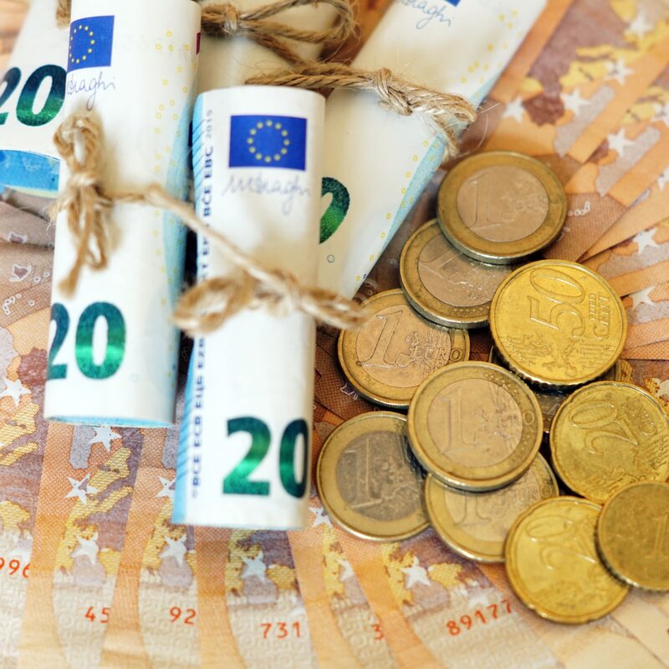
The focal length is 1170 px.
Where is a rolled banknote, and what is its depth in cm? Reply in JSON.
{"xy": [253, 344], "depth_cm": 18.7}
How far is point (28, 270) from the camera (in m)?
0.226
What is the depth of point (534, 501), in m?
0.207
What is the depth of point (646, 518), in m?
0.201
